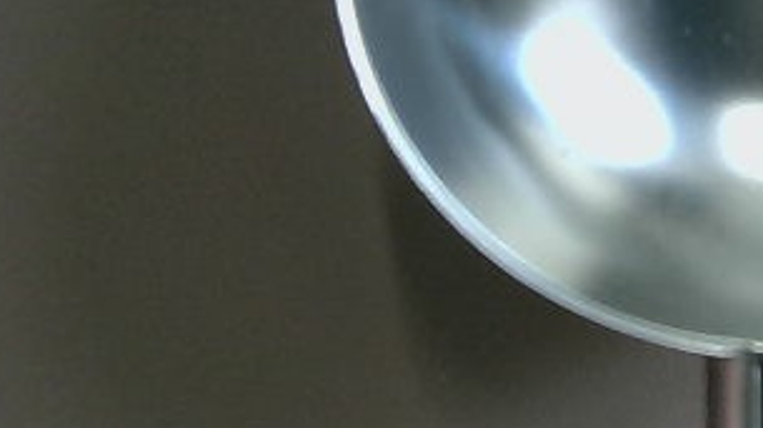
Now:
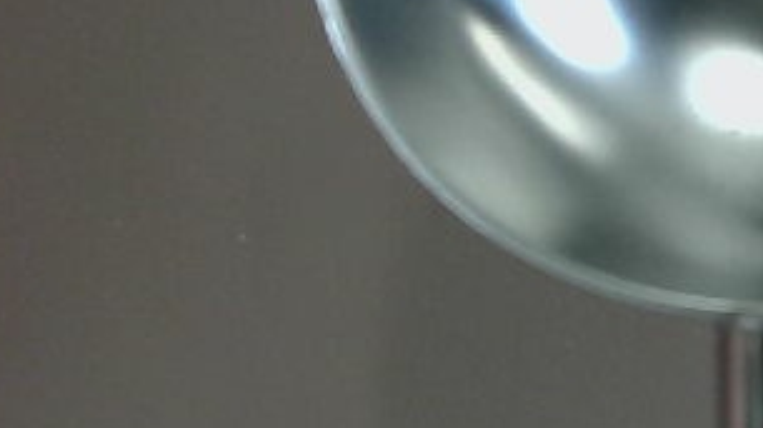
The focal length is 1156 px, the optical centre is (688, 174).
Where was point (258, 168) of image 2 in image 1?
out of view
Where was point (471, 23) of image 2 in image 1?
moved
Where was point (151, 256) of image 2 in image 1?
out of view
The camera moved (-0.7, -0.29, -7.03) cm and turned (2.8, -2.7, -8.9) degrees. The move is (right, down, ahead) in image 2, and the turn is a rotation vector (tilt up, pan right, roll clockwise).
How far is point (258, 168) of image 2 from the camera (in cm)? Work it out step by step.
Same point in image 1: out of view, so can't triangulate
Depth ≈ 23.1 cm
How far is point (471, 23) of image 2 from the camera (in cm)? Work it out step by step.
Same point in image 1: it moved, so can't triangulate
Depth ≈ 11.1 cm
